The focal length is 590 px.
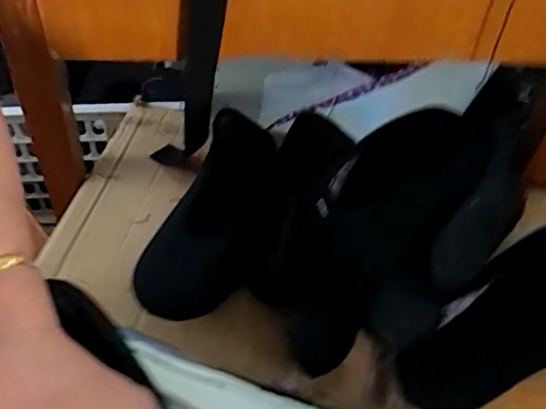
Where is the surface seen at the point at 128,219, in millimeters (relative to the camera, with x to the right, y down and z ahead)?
(-163, 16, 636)

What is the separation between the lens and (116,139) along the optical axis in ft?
2.336

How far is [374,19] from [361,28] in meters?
0.015

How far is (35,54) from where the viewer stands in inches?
20.68

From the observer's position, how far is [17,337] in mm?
273

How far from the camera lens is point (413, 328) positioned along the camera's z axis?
51.6 cm

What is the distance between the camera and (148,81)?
0.886 m

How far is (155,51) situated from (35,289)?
307 millimetres

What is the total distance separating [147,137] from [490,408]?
45.9 cm

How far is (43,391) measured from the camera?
0.269 metres

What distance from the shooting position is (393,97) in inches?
40.30

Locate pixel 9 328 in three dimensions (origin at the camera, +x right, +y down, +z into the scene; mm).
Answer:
(-129, 60, 274)

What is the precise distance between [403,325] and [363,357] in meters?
0.076

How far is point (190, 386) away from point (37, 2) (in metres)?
0.346

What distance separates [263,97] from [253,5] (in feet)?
2.309

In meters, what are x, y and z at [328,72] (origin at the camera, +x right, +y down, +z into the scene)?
(0.101, -0.259, 1.147)

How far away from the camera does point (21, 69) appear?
1.767ft

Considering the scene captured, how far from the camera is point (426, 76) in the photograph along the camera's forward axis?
0.993 meters
